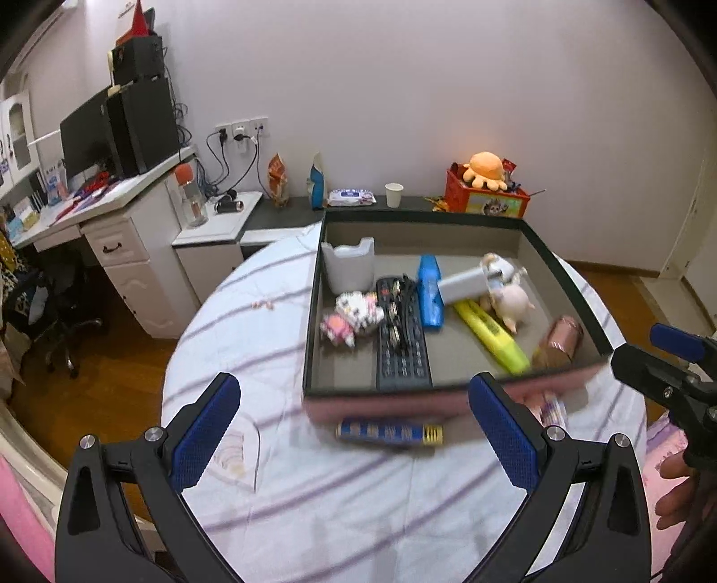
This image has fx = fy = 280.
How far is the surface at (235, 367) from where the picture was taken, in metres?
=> 0.233 metres.
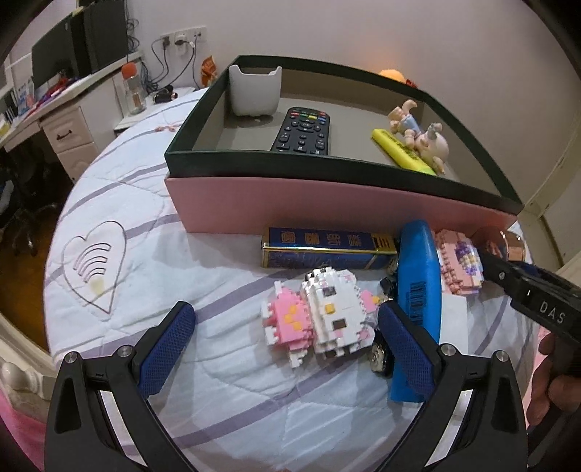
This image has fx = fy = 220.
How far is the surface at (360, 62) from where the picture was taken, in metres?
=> 0.814 metres.
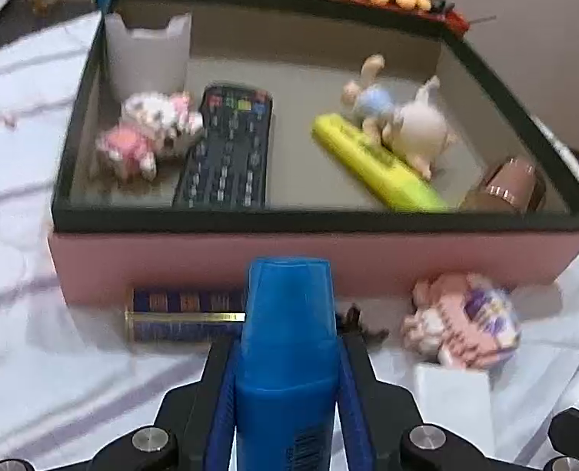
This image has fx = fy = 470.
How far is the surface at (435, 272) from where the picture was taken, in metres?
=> 0.225 metres.
